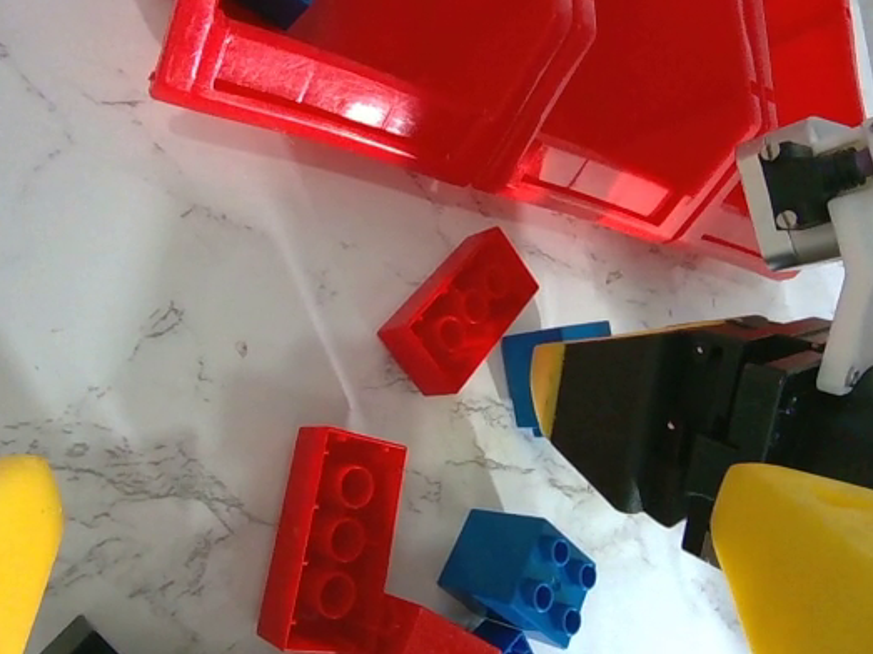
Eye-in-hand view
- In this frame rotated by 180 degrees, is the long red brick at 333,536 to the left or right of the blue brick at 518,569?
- right
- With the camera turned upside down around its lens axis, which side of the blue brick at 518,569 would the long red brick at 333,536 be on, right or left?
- right
